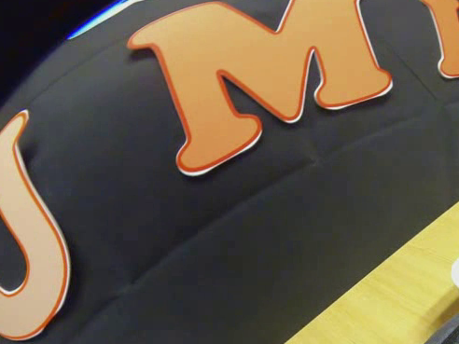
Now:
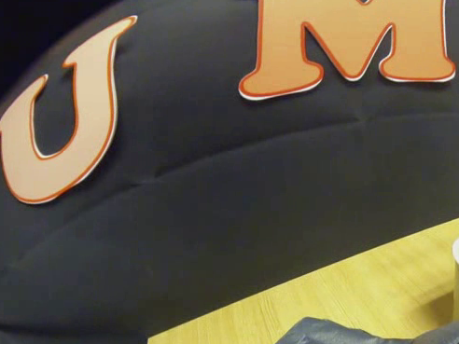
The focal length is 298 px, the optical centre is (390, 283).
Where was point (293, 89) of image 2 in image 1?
[236, 151]
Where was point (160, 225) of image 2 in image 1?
[156, 322]
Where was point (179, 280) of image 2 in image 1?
out of view
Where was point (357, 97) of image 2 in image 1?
[304, 137]
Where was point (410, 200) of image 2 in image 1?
[386, 221]
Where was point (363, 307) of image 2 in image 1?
[376, 338]
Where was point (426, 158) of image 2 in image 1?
[388, 175]
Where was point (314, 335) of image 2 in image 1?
out of view
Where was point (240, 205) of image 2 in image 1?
[226, 280]
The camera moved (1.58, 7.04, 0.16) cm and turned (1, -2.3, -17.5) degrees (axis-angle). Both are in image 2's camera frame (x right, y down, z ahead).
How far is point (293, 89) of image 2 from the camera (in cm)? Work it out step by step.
Match in image 1: (236, 151)
Lens distortion: too large to triangulate
Estimated depth ≈ 31.5 cm
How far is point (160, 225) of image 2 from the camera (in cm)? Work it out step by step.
Match in image 1: (156, 322)
Lens distortion: too large to triangulate
Estimated depth ≈ 35.8 cm
